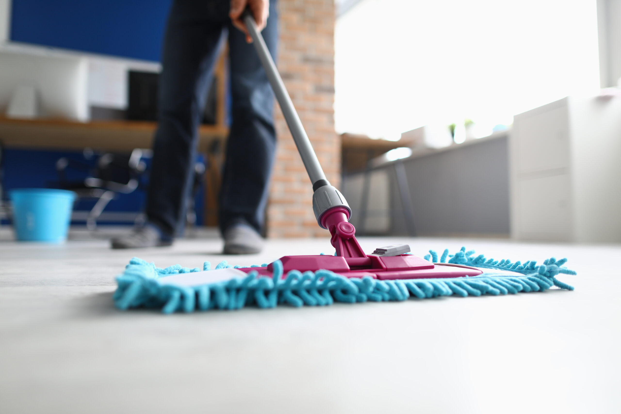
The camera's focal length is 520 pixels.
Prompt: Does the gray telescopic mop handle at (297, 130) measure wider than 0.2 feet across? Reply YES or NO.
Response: NO

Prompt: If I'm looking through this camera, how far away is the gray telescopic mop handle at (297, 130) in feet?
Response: 3.1 feet

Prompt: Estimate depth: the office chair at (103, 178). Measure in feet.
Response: 9.2 feet

